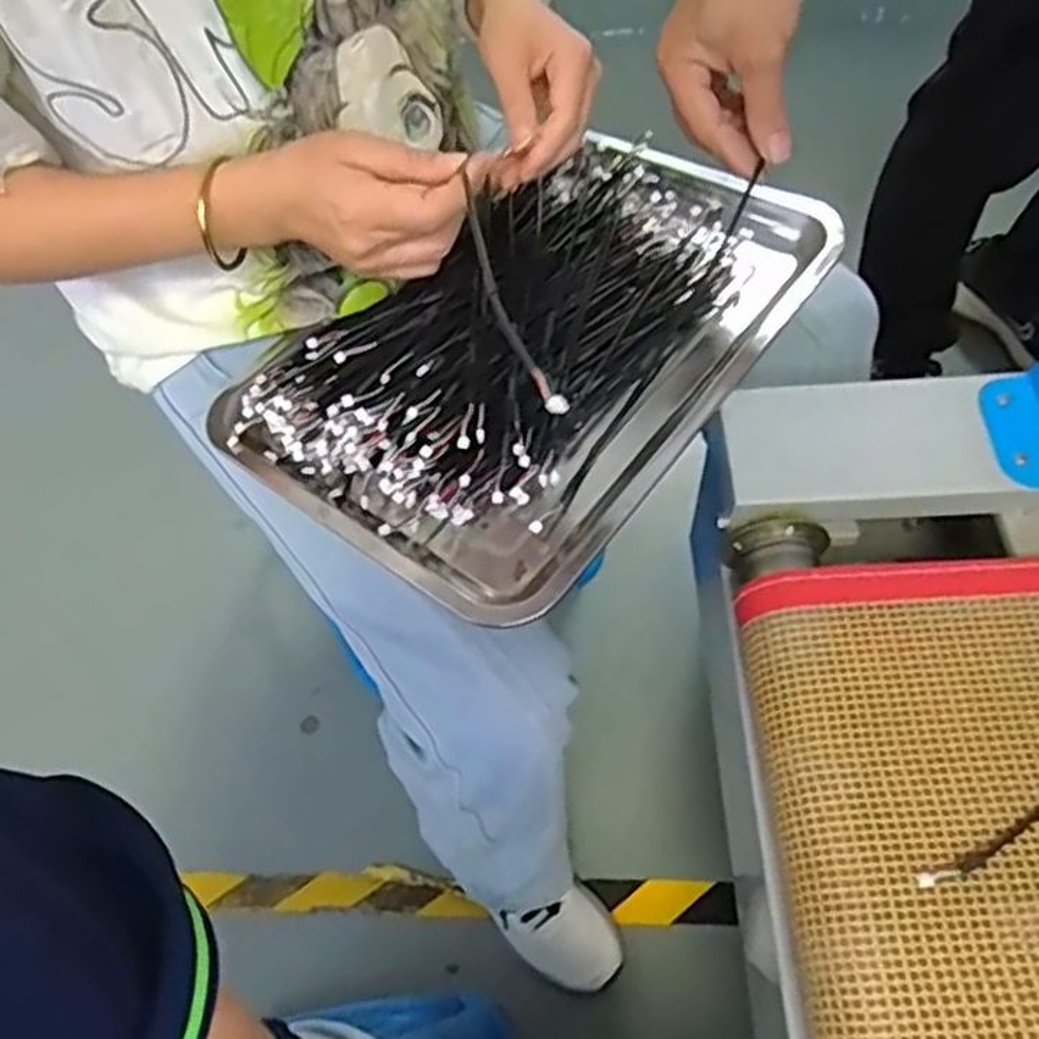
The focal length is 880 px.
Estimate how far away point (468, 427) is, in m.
0.584
